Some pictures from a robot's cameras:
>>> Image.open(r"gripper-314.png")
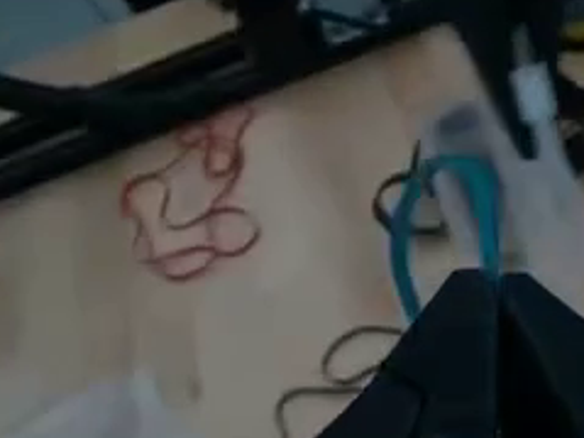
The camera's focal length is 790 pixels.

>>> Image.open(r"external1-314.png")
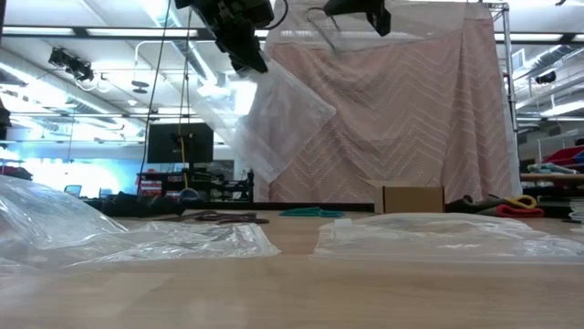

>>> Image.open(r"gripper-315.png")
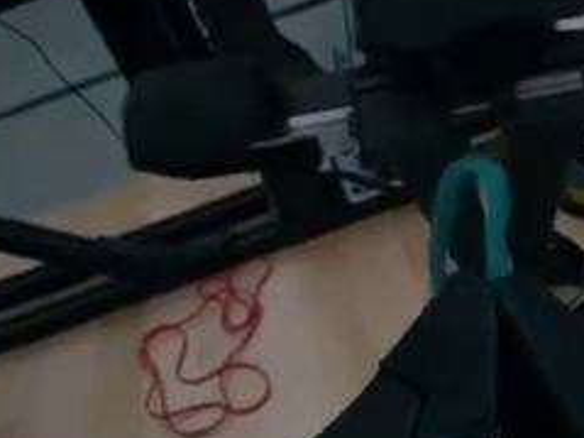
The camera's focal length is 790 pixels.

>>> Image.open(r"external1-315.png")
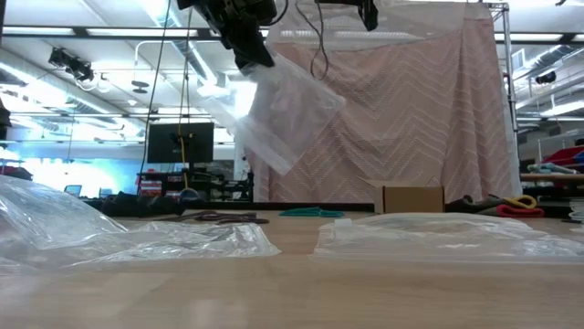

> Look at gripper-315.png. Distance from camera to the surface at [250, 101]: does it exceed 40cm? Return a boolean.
false
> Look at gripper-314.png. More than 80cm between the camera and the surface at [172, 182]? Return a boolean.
false
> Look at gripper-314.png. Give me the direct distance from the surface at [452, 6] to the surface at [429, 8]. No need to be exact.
44cm
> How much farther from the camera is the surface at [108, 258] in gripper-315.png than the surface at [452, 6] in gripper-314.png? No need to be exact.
46cm
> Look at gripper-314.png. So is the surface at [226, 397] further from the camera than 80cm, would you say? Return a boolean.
false
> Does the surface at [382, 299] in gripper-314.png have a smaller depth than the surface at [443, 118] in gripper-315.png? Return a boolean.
false
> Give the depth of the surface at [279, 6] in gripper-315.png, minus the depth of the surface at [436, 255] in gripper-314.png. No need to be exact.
232cm
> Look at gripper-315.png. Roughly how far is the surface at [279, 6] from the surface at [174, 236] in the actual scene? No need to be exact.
224cm
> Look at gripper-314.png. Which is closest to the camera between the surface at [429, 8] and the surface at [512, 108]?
the surface at [512, 108]
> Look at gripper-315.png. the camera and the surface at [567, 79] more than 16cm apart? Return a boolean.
true
